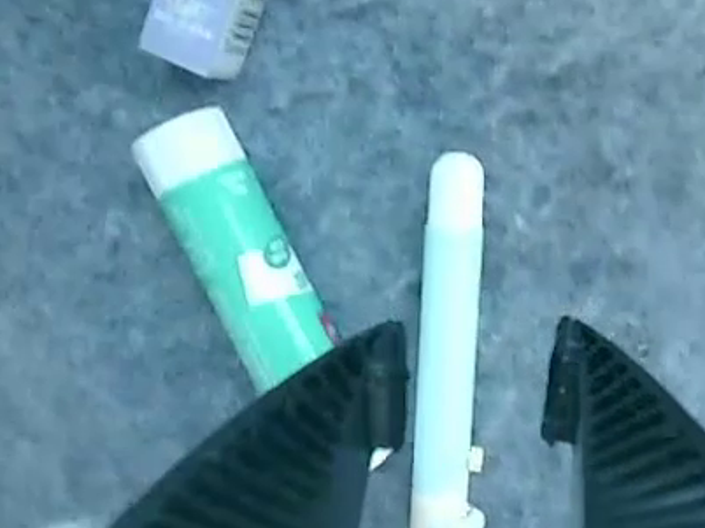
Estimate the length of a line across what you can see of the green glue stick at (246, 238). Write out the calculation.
True size ≈ 2.0 cm
Opposite edges: (193, 267), (280, 221)
Size in pixels = √((280 − 193)² + (267 − 221)²) = 98 px
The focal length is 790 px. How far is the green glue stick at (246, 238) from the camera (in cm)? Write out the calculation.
Distance from the camera = focal length × true size ÷ size in pixels = 790 × 2.0 ÷ 98 = 16.1 cm
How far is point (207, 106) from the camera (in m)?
0.177
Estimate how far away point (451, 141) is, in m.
0.170
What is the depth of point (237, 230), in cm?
16.6
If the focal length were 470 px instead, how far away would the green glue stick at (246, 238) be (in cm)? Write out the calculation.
Distance from the camera = focal length × true size ÷ size in pixels = 470 × 2.0 ÷ 98 = 9.6 cm
